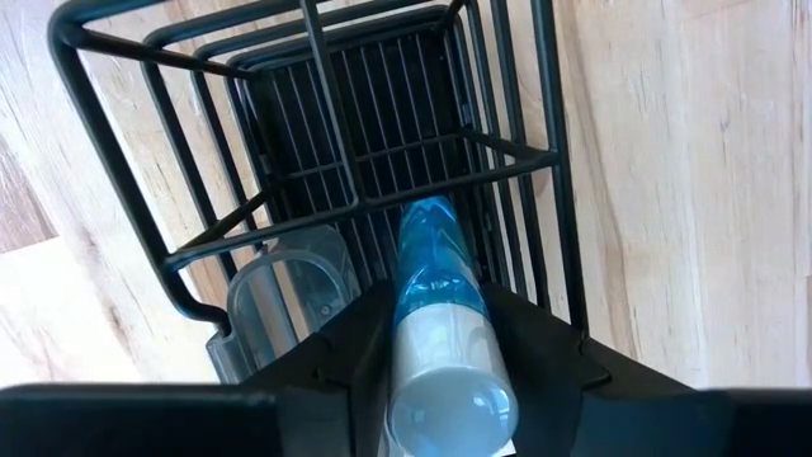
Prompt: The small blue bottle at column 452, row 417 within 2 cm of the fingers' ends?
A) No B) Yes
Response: A

